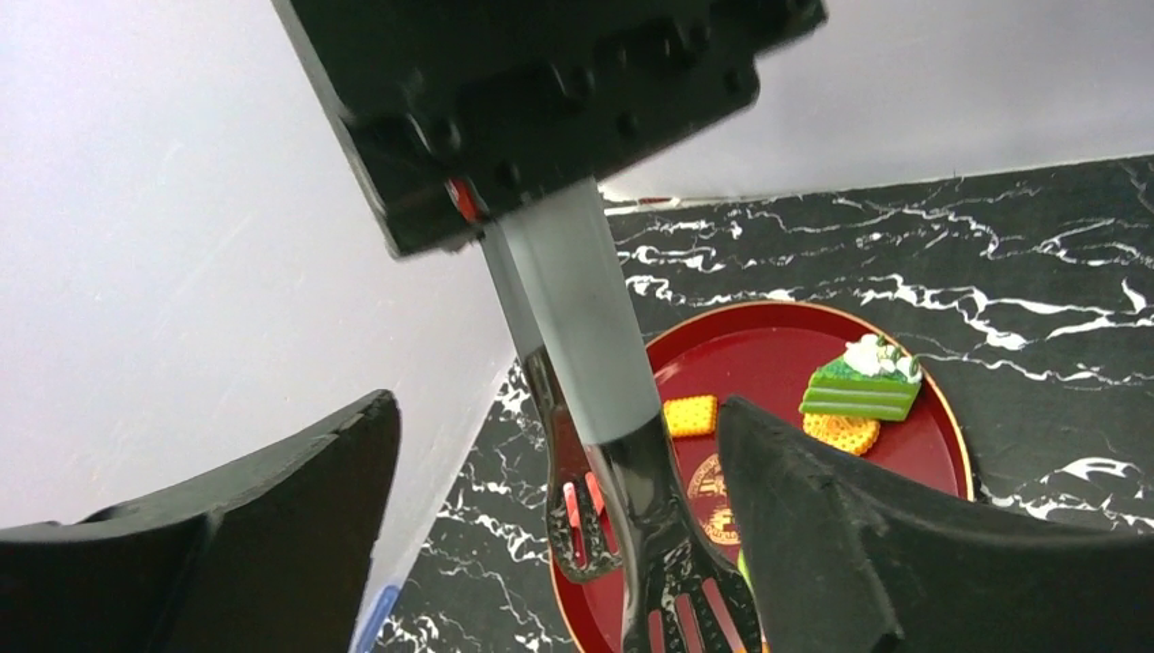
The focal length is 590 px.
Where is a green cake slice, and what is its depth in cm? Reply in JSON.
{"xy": [867, 384], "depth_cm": 35.7}
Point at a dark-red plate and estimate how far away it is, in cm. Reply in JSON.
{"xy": [747, 350], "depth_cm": 48.0}
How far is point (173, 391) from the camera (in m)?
0.496
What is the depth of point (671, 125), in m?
0.085
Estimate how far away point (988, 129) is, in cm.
42.9
